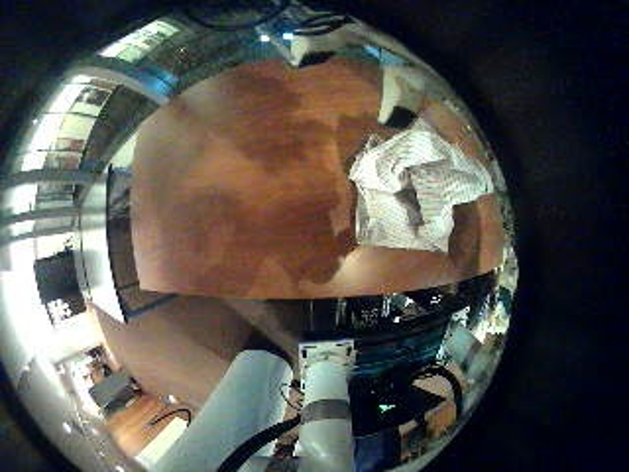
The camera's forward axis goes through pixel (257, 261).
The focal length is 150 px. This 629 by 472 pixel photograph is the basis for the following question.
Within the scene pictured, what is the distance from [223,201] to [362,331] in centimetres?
42.2

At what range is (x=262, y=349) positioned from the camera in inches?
44.86

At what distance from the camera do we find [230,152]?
0.24 m

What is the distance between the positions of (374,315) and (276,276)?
285mm

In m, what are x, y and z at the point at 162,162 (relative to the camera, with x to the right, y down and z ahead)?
(-0.245, -0.261, 0.297)

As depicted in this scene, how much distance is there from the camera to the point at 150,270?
363 millimetres

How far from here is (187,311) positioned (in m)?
1.36

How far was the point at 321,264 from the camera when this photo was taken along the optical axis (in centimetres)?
22.7

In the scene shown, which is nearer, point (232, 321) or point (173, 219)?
point (173, 219)

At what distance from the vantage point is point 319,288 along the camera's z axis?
0.766 ft

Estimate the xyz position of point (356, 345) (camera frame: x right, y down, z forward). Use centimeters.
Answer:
(23.4, 19.4, 27.0)

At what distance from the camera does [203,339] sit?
1.36 metres

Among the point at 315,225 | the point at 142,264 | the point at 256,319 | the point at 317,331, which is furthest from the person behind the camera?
the point at 256,319

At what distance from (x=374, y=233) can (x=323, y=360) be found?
289 mm

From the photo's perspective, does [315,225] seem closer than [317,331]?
Yes

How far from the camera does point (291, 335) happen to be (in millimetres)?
1036

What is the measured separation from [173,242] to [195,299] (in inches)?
44.06

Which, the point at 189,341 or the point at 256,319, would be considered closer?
the point at 256,319

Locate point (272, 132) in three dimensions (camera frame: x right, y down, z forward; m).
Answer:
(0.030, -0.233, 0.210)

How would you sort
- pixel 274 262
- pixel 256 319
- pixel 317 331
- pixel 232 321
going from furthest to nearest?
pixel 232 321 → pixel 256 319 → pixel 317 331 → pixel 274 262

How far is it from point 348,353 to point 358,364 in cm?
6.7

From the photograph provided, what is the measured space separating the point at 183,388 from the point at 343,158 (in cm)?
312.2

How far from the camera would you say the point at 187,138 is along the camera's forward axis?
0.865 ft
